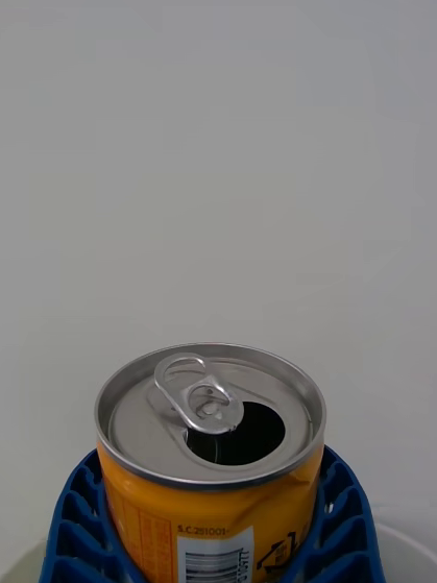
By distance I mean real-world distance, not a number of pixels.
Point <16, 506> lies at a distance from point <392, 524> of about 43 centimetres.
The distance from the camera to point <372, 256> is 35 centimetres.
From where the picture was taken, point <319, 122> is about 36 centimetres away.
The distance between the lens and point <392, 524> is 38 centimetres.
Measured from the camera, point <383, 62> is 34 centimetres away.
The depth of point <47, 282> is 40 centimetres.
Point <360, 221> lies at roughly 35 centimetres from the camera.
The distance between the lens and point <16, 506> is 48 centimetres.
